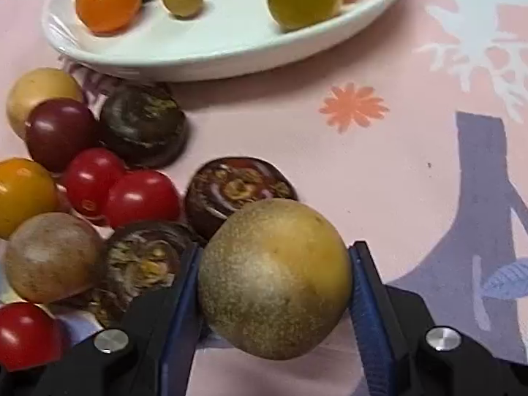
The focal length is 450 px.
Would the left arm have the shorter reach to the red cherry tomato at <145, 193>, if arms stood at the photo's left and right edges?
(A) no
(B) yes
=> (B)
Shifting the tan fruit at <275, 269> which way, left or right in the camera view, would widen the horizontal gap between it and the yellow-orange tomato at <14, 190>?
(A) right
(B) left
=> (A)
In this photo, which edge of the yellow-orange tomato at <14, 190> faces toward the tan fruit at <275, 269>: right or left?
(A) right
(B) left
=> (A)
A robot must accept the correct claim about distance to the camera. Which does it accept: the red cherry tomato at <145, 193> is nearer or the tan fruit at <275, 269> is nearer?
(A) the red cherry tomato is nearer
(B) the tan fruit is nearer
=> (B)
